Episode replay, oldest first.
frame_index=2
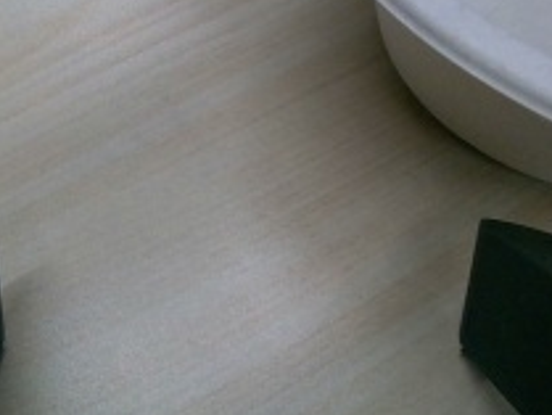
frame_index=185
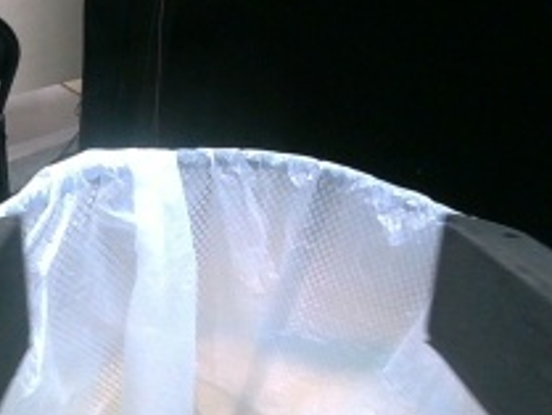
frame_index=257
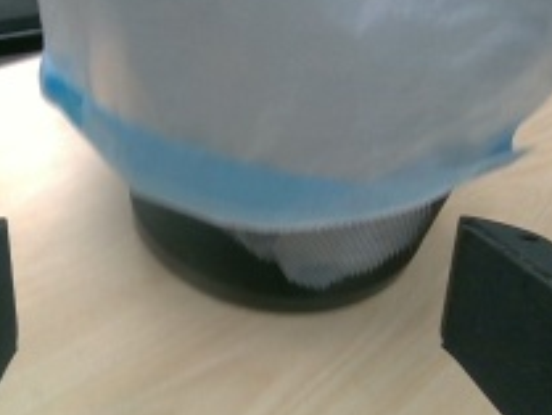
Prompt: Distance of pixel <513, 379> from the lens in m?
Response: About 0.090 m

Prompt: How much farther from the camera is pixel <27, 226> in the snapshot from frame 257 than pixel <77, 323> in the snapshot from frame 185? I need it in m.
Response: 0.120 m

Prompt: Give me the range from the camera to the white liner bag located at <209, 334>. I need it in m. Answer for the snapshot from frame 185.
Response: About 0.272 m

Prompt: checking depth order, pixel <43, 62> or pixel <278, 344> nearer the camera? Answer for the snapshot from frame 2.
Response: Pixel <278, 344>

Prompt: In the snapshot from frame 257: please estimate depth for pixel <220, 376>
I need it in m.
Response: About 0.285 m

